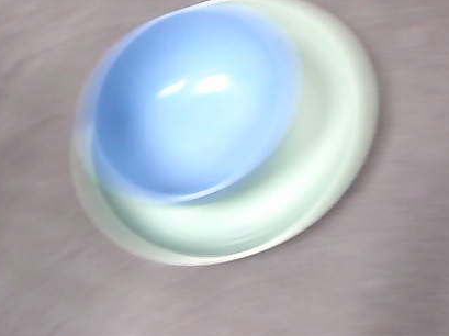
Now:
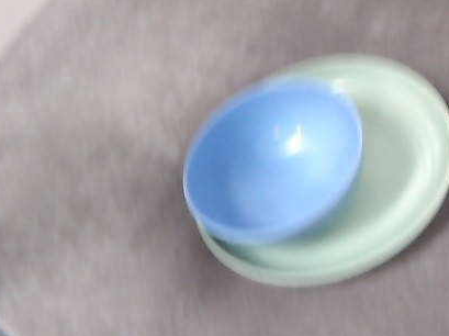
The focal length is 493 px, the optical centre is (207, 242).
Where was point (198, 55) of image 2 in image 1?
out of view
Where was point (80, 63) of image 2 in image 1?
out of view
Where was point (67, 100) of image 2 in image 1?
out of view
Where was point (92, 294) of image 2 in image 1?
out of view
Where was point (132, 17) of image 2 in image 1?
out of view
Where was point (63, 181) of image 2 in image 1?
out of view
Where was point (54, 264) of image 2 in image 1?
out of view
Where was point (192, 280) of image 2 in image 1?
out of view
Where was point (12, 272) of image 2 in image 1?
out of view
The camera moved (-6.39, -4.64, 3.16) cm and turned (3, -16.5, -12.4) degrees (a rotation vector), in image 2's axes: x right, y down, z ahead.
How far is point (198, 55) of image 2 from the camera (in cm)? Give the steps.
Match in image 1: out of view, so can't triangulate
Depth ≈ 53.3 cm
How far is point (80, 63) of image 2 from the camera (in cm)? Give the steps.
Match in image 1: out of view, so can't triangulate
Depth ≈ 62.7 cm
